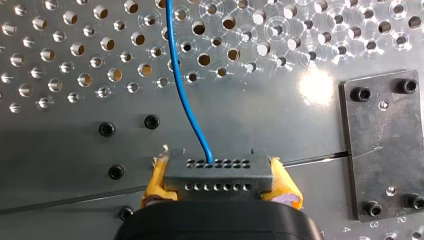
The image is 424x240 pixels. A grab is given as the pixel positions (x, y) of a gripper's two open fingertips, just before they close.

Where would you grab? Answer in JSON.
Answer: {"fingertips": [[147, 71], [210, 74]]}

